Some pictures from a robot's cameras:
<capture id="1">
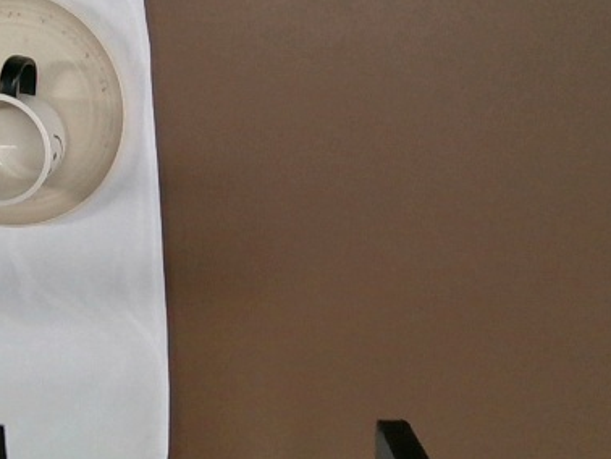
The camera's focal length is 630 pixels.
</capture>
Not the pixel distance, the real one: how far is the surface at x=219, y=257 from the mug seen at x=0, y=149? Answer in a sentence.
The actual distance between the surface at x=219, y=257 and the mug seen at x=0, y=149 is close to 24.3 centimetres.
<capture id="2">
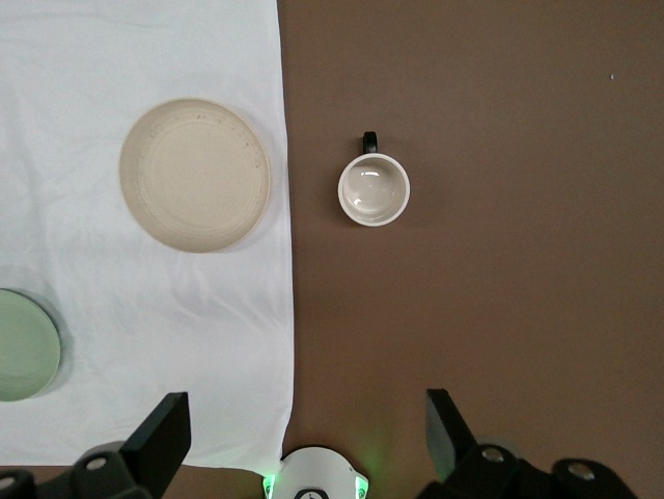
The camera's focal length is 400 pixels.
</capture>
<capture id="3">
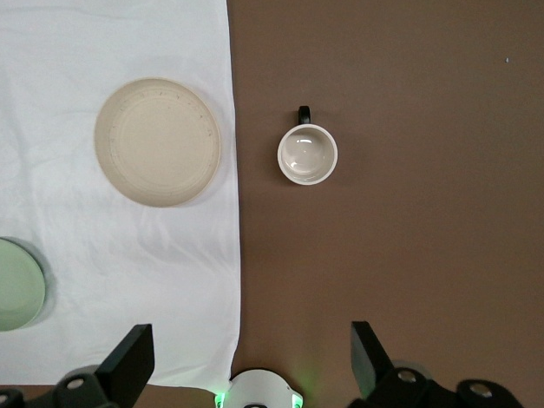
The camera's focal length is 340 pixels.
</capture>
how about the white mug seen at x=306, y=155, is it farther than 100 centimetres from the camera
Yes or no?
no
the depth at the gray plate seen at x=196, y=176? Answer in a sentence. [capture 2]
The image puts the gray plate seen at x=196, y=176 at a depth of 61.1 centimetres.
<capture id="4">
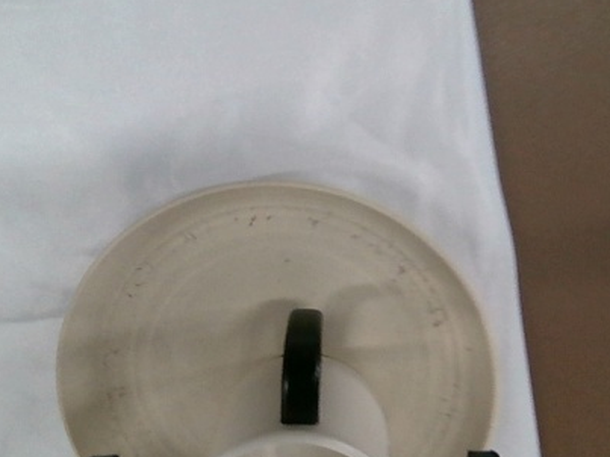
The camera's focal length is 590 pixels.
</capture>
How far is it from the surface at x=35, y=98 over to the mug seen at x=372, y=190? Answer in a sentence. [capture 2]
The estimated distance from the mug seen at x=372, y=190 to the surface at x=35, y=98 is 52.5 centimetres.
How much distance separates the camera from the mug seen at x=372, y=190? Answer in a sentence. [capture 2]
Seen from the camera, the mug seen at x=372, y=190 lies at a depth of 60.5 centimetres.
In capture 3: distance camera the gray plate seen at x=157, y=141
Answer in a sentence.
Measured from the camera, the gray plate seen at x=157, y=141 is 61.2 centimetres away.
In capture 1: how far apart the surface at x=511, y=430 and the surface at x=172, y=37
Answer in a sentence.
The straight-line distance between the surface at x=511, y=430 and the surface at x=172, y=37 is 55.7 centimetres.
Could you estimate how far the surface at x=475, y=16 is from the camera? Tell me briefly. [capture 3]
The surface at x=475, y=16 is at a depth of 55.8 centimetres.
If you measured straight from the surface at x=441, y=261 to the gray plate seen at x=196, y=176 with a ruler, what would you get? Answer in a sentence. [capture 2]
Taking depth into account, the surface at x=441, y=261 and the gray plate seen at x=196, y=176 are 40.1 centimetres apart.
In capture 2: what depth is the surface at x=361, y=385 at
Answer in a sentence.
The surface at x=361, y=385 lies at roughly 68.0 centimetres from the camera.
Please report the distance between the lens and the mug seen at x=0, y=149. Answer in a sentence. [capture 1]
The distance from the camera to the mug seen at x=0, y=149 is 58.4 centimetres.
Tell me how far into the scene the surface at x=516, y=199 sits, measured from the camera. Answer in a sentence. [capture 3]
Looking through the camera, the surface at x=516, y=199 is about 61.4 centimetres away.
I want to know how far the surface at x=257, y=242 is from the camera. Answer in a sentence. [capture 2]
The surface at x=257, y=242 appears at a camera distance of 63.3 centimetres.
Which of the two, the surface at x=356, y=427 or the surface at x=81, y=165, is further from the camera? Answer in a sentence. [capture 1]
Comparing the surface at x=356, y=427 with the surface at x=81, y=165, the object at greater depth is the surface at x=356, y=427.
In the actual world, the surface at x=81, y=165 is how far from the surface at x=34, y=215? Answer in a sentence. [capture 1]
In the real scene, the surface at x=81, y=165 and the surface at x=34, y=215 are separated by 6.9 centimetres, point to point.
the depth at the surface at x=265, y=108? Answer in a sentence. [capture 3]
From the lens, the surface at x=265, y=108 is about 60.1 centimetres away.
